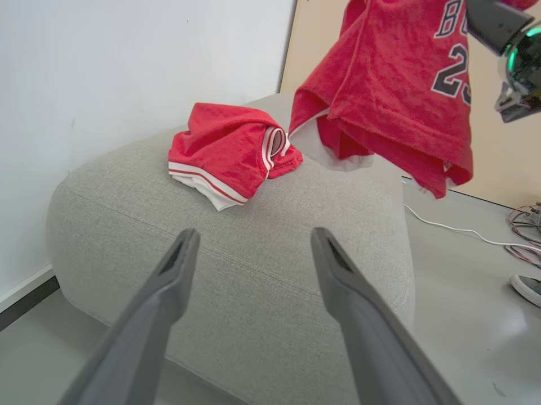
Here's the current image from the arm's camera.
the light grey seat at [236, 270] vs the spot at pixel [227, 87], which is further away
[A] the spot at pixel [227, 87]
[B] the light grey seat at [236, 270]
[A] the spot at pixel [227, 87]
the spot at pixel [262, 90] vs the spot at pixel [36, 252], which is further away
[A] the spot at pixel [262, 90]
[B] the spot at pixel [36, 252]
[A] the spot at pixel [262, 90]
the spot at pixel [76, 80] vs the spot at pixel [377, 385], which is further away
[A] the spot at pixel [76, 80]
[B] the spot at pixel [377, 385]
[A] the spot at pixel [76, 80]
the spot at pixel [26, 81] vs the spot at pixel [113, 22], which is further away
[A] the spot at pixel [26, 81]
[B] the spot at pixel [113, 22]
[B] the spot at pixel [113, 22]
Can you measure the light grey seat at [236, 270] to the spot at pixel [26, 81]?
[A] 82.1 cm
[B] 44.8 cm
[B] 44.8 cm
